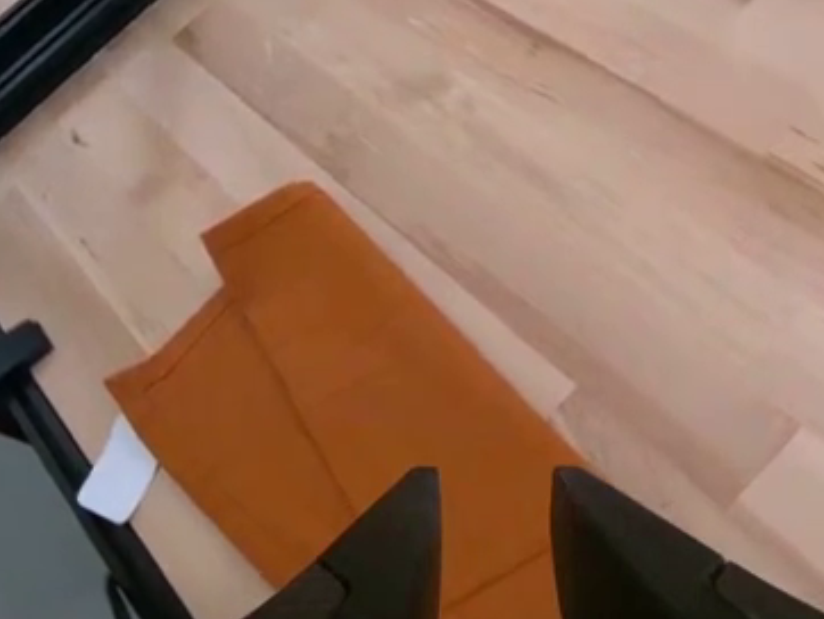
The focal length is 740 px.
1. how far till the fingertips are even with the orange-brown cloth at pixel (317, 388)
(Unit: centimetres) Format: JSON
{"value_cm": 23.3}
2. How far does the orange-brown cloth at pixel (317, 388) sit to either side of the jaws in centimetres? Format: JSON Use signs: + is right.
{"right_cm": -6.9}
